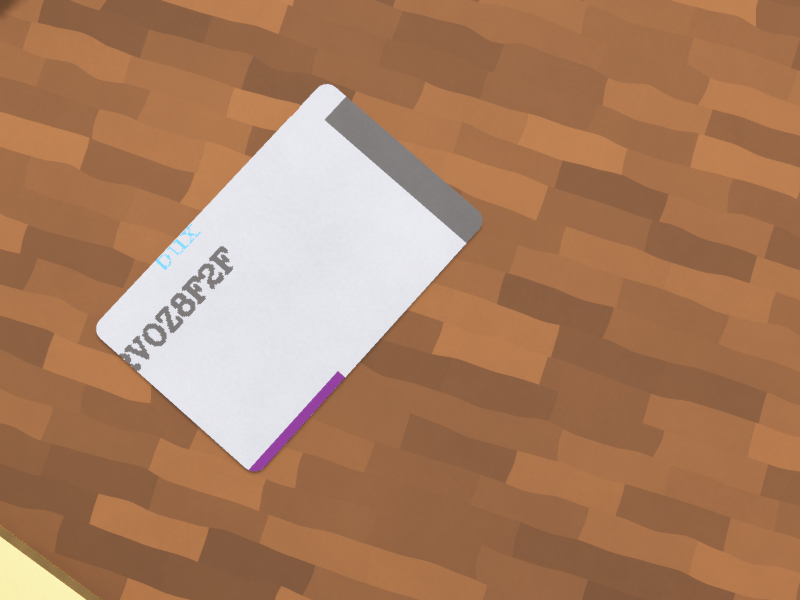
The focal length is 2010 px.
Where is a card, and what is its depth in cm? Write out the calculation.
Position in the image: (289, 277)
Opposite edges: (173, 403), (404, 147)
Apparent size = √((404 − 173)² + (403 − 147)²) = 345 px
Actual size ≈ 8.6 cm
Distance from the camera = focal length × actual size ÷ apparent size = 2010 × 8.6 ÷ 345 = 50.1 cm
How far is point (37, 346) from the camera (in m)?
0.489
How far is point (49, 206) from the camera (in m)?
0.496
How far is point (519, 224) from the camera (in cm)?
50.2
